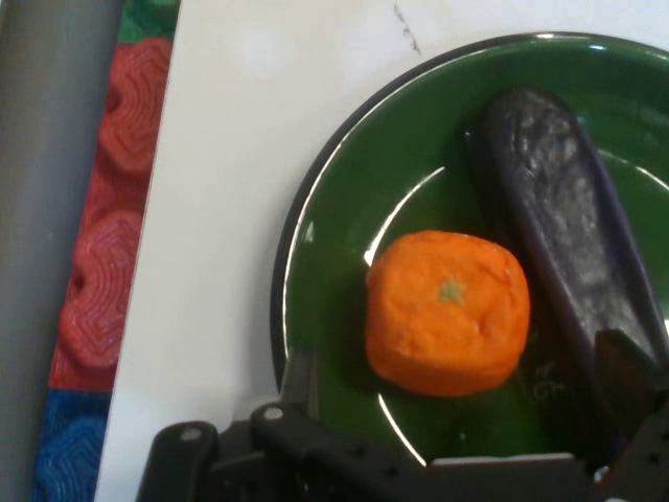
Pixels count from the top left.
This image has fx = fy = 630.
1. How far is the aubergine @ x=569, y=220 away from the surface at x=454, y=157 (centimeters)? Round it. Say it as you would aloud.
Six centimetres.
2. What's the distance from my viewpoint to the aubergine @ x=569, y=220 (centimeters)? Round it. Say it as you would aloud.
Twenty-three centimetres.
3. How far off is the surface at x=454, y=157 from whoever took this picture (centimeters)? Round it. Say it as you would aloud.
Twenty-seven centimetres.
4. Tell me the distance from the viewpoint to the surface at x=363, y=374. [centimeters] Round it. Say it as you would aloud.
Twenty-five centimetres.
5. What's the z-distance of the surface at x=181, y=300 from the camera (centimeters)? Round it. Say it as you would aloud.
Twenty-six centimetres.
